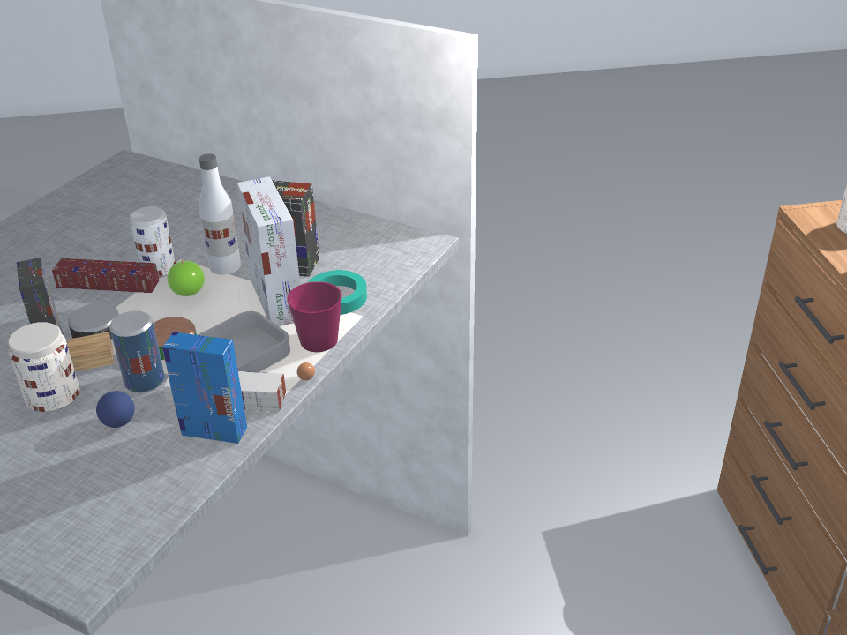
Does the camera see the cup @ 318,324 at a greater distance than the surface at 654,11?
No.
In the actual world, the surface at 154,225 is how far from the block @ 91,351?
About 0.9 ft.
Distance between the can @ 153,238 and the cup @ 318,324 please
About 1.3 ft.
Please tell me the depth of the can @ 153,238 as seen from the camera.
About 6.0 ft.
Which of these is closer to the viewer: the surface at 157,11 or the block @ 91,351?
The block @ 91,351.
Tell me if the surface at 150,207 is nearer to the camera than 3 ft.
No.
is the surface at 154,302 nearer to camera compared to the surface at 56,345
No.
